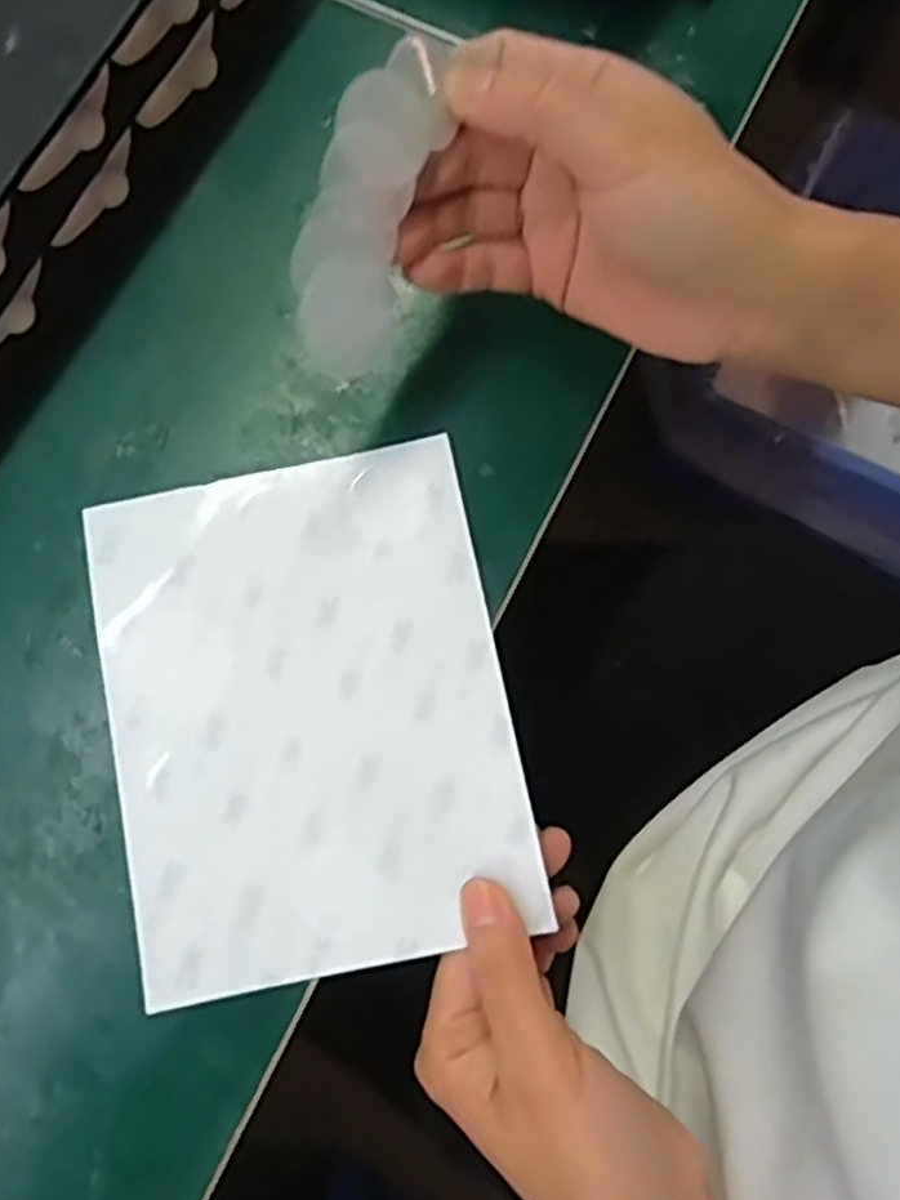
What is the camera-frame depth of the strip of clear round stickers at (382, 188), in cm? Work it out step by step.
Edge pixels: (417, 34), (324, 374)
Real size across the line of sight ≈ 10.3 cm
Size in the image = sqrt((417 - 324)^2 + (374 - 34)^2) = 352 px
Focal length ≈ 850 px
Depth = focal length * real size / size in the image = 850 * 10.3 / 352 = 24.9 cm
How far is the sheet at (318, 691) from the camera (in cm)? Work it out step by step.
Edge pixels: (248, 474), (351, 972)
Real size across the line of sight ≈ 17.7 cm
Size in the image = sqrt((351 - 248)^2 + (972 - 474)^2) = 509 px
Depth = focal length * real size / size in the image = 850 * 17.7 / 509 = 29.6 cm
